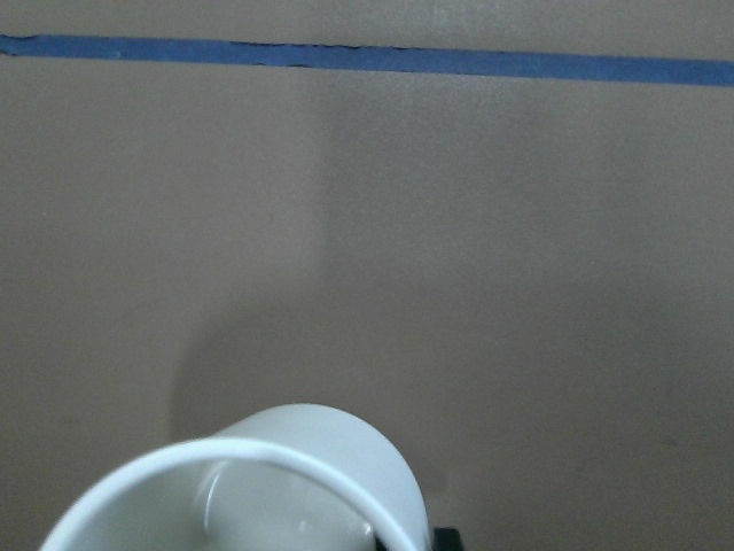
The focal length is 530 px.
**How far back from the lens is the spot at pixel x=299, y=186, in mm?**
210

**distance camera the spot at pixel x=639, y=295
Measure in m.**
0.196

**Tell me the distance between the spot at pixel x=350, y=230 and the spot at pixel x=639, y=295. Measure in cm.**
11.1

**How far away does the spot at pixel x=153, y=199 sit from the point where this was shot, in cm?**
21.4

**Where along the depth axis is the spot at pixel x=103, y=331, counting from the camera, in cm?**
21.1

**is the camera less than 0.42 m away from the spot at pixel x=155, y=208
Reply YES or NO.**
YES.

